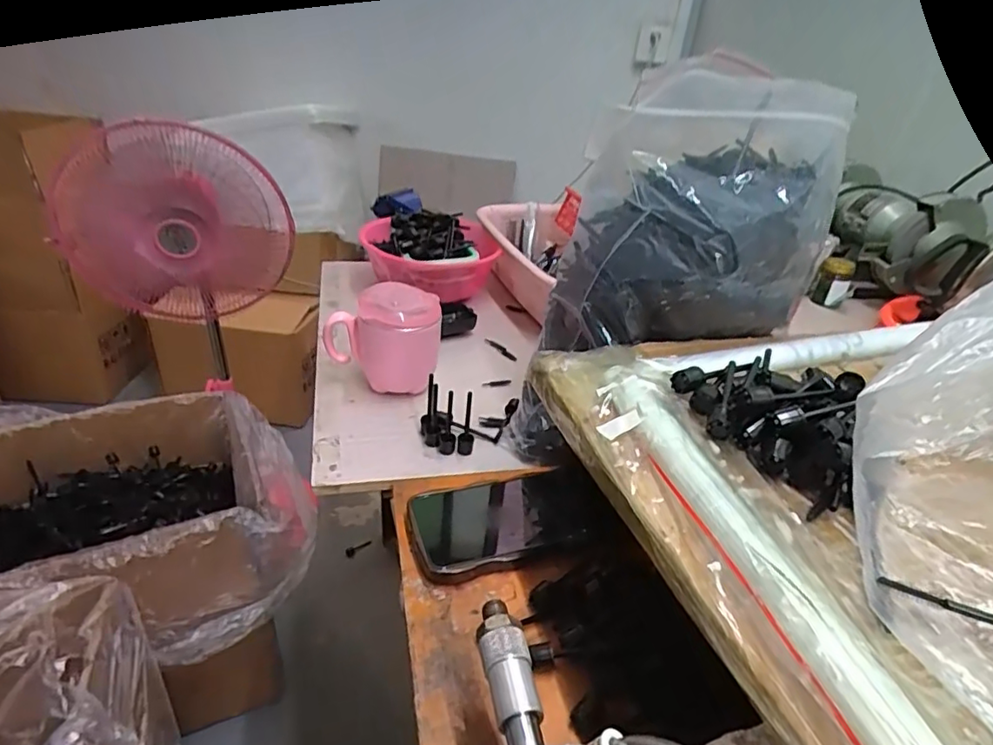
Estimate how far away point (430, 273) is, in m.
0.74
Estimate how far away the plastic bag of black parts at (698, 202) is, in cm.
45.0
